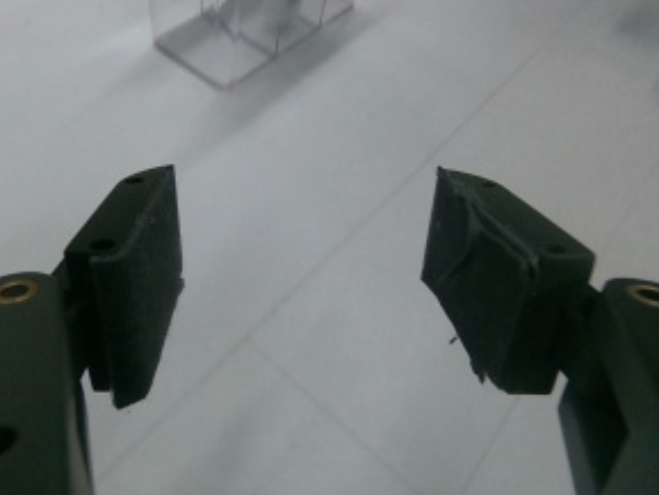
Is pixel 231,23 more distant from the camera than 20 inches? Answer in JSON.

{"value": false}

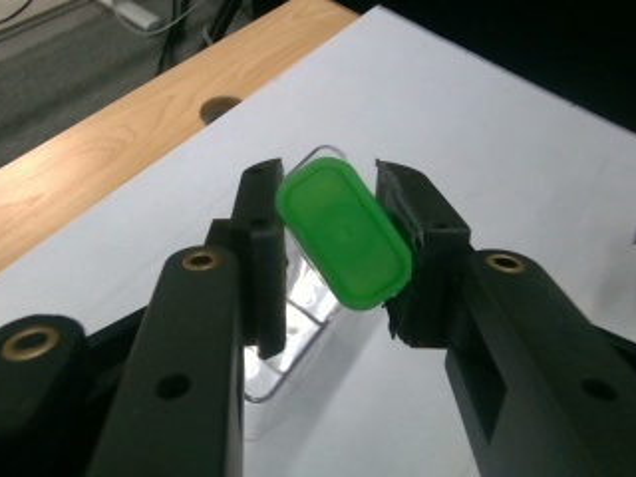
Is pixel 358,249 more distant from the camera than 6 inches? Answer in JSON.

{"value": false}

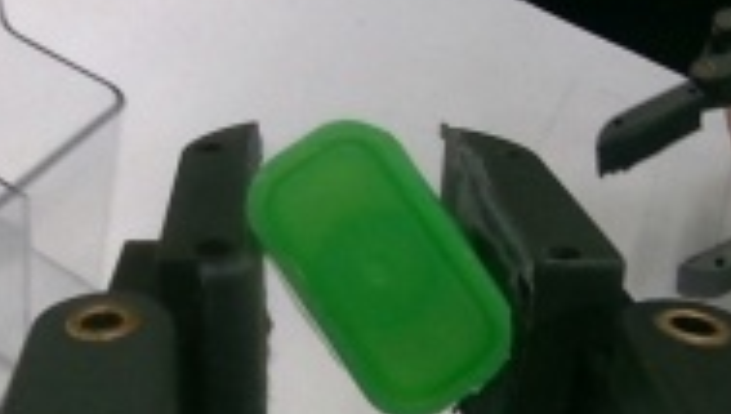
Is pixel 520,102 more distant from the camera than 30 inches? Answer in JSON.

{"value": false}

